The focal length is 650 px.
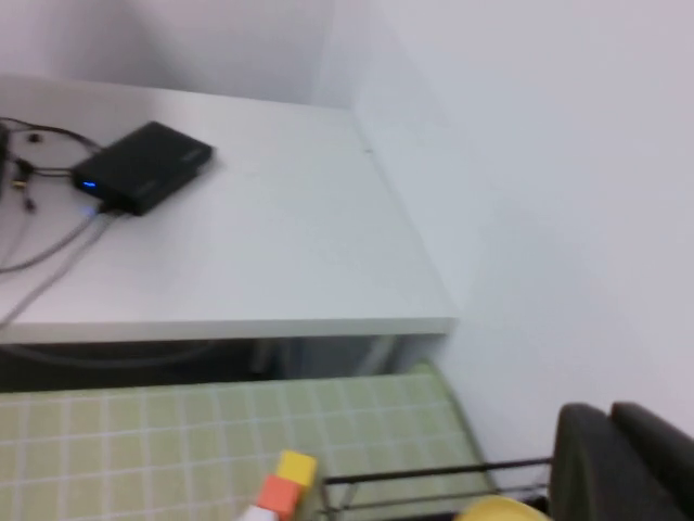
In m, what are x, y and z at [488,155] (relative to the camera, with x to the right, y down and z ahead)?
(0.184, -0.140, 0.803)

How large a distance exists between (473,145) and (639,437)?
77.1 centimetres

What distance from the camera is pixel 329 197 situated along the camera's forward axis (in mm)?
1039

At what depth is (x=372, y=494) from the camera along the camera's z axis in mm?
695

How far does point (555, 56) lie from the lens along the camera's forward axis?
67.7 cm

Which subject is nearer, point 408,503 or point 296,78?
point 408,503

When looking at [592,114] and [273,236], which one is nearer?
[592,114]

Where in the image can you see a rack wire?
(435,473)

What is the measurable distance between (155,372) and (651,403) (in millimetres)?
1193

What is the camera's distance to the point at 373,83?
1.15m

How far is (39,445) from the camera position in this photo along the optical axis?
0.63m

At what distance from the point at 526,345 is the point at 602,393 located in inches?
4.97

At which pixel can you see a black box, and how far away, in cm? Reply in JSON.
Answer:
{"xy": [142, 166], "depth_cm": 91.3}

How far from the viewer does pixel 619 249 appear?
0.60m

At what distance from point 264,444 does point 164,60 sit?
0.94m

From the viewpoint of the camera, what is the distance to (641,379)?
22.47 inches

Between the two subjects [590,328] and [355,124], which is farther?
[355,124]

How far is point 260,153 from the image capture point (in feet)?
3.56

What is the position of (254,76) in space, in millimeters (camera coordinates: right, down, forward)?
(-180, -415, 1405)
